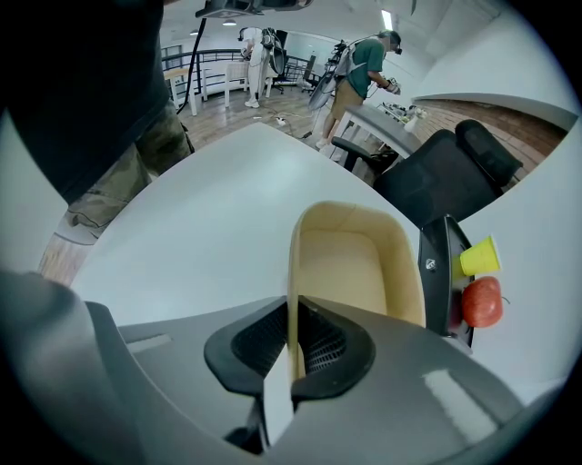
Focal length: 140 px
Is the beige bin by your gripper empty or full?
It looks empty.
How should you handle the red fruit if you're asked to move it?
Grip it gently around its middle so you don't bruise it, and set it down softly so it doesn't roll away.
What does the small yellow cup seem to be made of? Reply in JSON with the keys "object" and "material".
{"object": "yellow cup", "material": "plastic"}
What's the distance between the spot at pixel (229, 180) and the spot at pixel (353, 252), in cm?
approx. 19.3 cm
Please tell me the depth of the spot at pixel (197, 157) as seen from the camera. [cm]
approx. 19.2 cm
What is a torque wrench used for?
It tightens a bolt or nut to a set torque so that it's neither too loose nor too tight.
